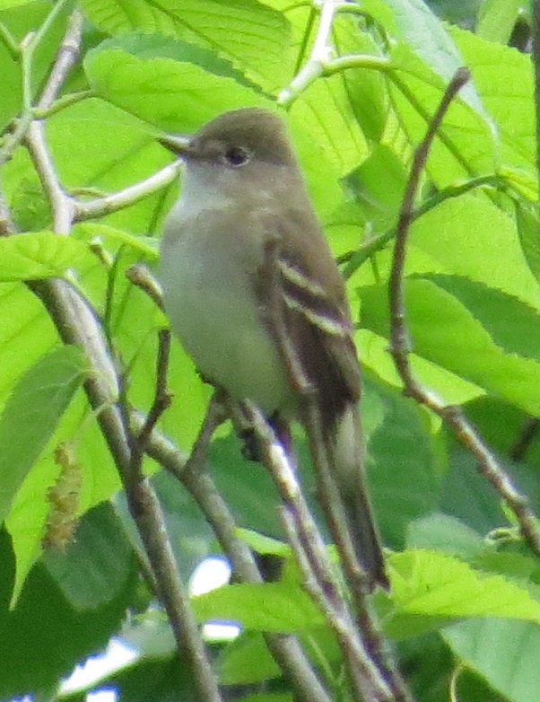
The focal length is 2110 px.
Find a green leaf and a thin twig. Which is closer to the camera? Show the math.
Green leaf: at (165, 88), depth ≈ 55.0 cm
Thin twig: at (159, 390), depth ≈ 49.9 cm
Comparison: 49.9 < 55.0
Closer to the camera: thin twig
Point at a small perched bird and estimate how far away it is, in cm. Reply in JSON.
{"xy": [239, 291], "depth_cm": 61.7}
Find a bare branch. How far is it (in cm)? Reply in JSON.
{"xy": [105, 390], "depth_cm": 55.3}
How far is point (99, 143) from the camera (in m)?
0.593
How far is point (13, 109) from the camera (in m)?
0.591
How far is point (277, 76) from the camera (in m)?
0.623
